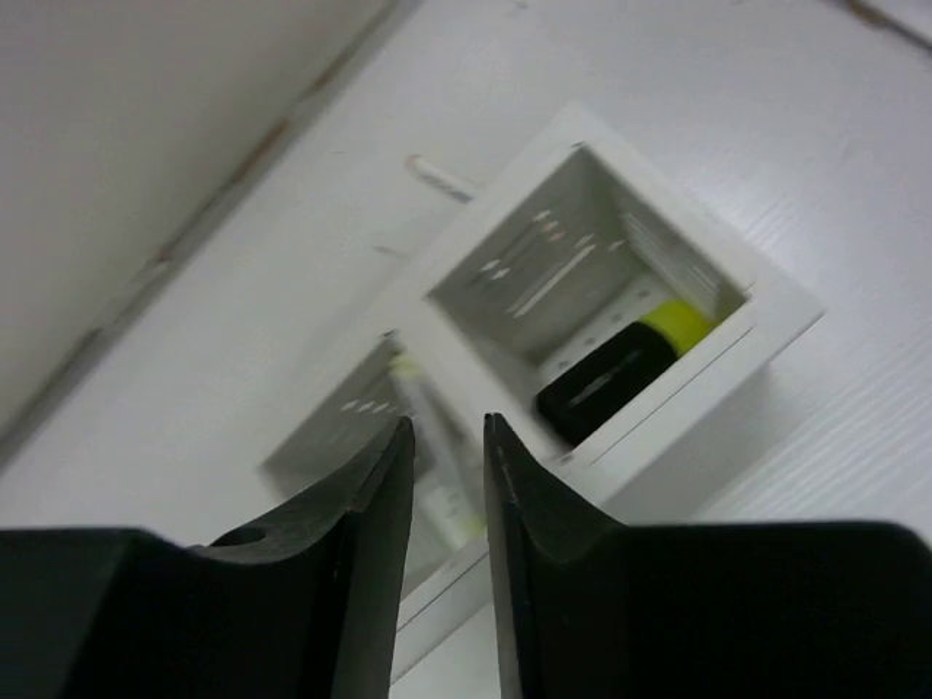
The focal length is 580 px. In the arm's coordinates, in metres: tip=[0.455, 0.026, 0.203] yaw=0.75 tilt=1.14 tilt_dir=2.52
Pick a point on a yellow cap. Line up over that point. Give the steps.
Yellow cap: pixel (680, 324)
Spot straight below the gripper: (589, 457)
Error right in the image ~ 0.054 m
Error up in the image ~ 0.044 m
Image right, in the arm's axes = (cos(yaw), sin(yaw)) = (cos(0.75), sin(0.75)) = (0.732, 0.682)
Image up, in the arm's axes = (-sin(yaw), cos(yaw)) = (-0.682, 0.732)
Move = error right * image right + error up * image up = 0.054 * (0.732, 0.682) + 0.044 * (-0.682, 0.732) = (0.010, 0.069) m
Goal = tip + move = (0.455, 0.026) + (0.010, 0.069) = (0.465, 0.095) m
Length of the move = sqrt(0.010**2 + 0.069**2) = 0.070 m
Already lined up (within 0.02 m)? 0.070 >= 0.02, so no
